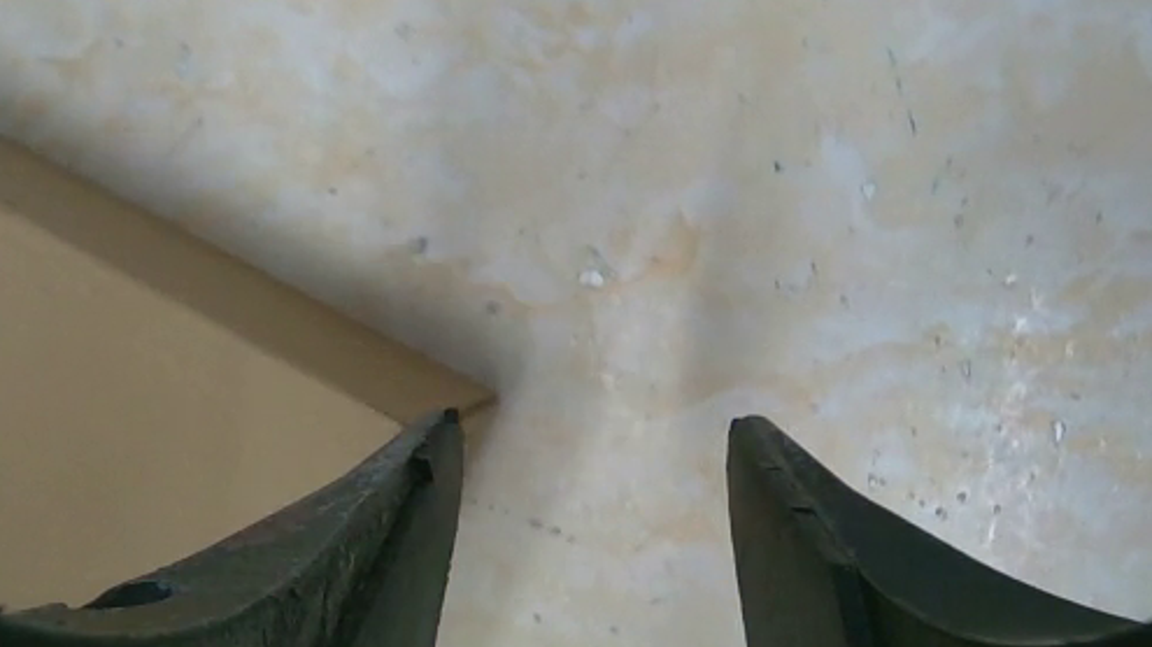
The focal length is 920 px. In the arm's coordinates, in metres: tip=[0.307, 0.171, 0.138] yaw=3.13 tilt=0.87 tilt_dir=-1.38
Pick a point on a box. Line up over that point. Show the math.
Box: pixel (98, 394)
Spot straight below the gripper: (684, 383)
Gap right in the image ≈ -0.161 m
Gap up in the image ≈ -0.004 m
Image right, in the arm's axes = (cos(yaw), sin(yaw)) = (cos(3.13), sin(3.13)) = (-1.000, 0.012)
Image up, in the arm's axes = (-sin(yaw), cos(yaw)) = (-0.012, -1.000)
Move = gap right · image right + gap up · image up = -0.161 · (-1.000, 0.012) + (-0.004) · (-0.012, -1.000) = (0.161, 0.002) m
Goal = tip + move = (0.307, 0.171) + (0.161, 0.002) = (0.468, 0.173) m
Distance to move = √(0.161² + 0.002²) = 0.161 m
Lined up before moving (within 0.02 m)? 0.161 ≥ 0.02, so no
